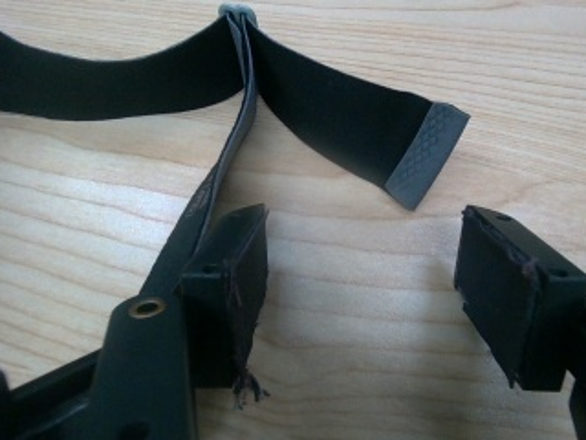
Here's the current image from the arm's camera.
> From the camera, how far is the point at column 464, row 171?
Approx. 13 centimeters.
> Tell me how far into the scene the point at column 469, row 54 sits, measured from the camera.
Approx. 15 centimeters.
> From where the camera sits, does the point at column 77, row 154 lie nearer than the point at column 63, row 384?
No.
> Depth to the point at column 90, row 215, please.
Approx. 13 centimeters.
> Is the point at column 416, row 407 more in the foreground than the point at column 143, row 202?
Yes.
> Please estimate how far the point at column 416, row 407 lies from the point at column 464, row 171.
Approx. 7 centimeters.
